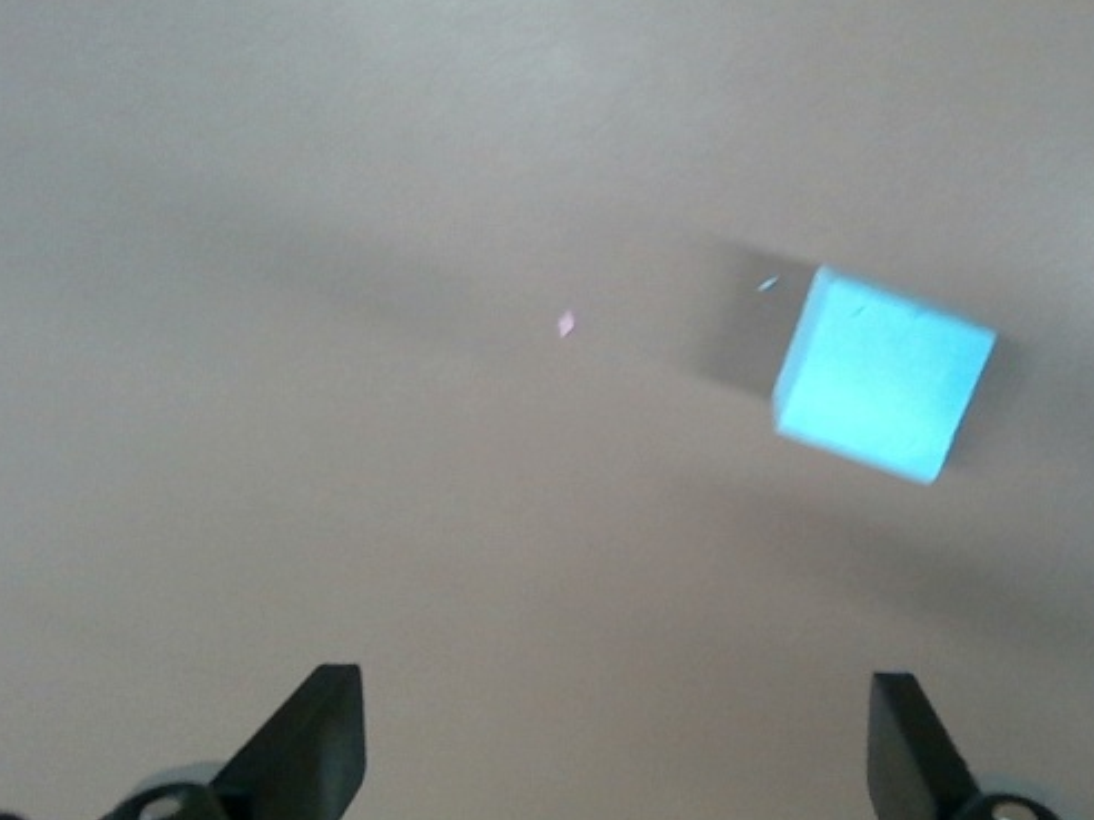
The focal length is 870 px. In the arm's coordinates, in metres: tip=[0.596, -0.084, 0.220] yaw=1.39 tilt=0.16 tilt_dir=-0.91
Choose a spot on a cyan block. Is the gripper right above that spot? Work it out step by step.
Cyan block: at (879, 374)
Spot straight below the gripper: (701, 426)
Error right in the picture ~ 0.069 m
Error up in the picture ~ 0.035 m
Picture right, in the arm's axes = (cos(yaw), sin(yaw)) = (cos(1.39), sin(1.39)) = (0.180, 0.984)
Picture up, in the arm's axes = (-sin(yaw), cos(yaw)) = (-0.984, 0.180)
Move = error right * picture right + error up * picture up = 0.069 * (0.180, 0.984) + 0.035 * (-0.984, 0.180) = (-0.022, 0.074) m
New position = tip + move = (0.596, -0.084) + (-0.022, 0.074) = (0.574, -0.010) m
Distance to move = sqrt((-0.022)**2 + 0.074**2) = 0.077 m
Lined up (within 0.02 m)? 0.077 >= 0.02, so no
